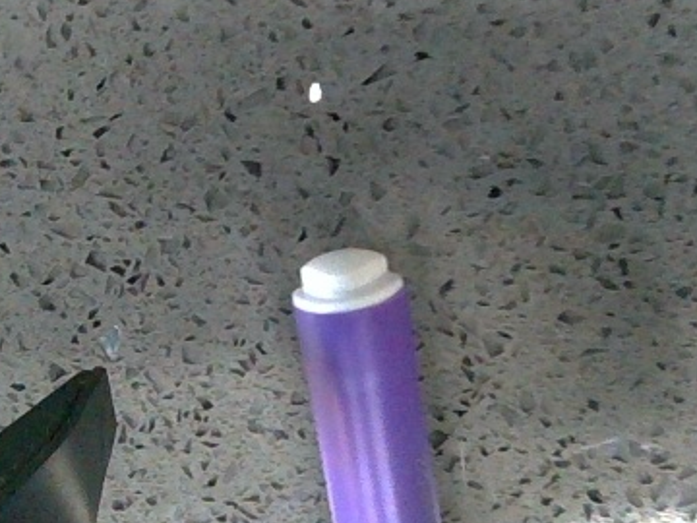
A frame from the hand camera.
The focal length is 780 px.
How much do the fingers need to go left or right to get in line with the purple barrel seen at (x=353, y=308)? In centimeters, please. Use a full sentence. Seen from the wrist camera, the purple barrel is offset from the fingertips by 0.7 centimeters to the left.
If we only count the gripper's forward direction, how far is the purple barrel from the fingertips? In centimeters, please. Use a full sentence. The purple barrel lies ahead of the gripper tips, along the gripper axis, by 0.7 centimeters.
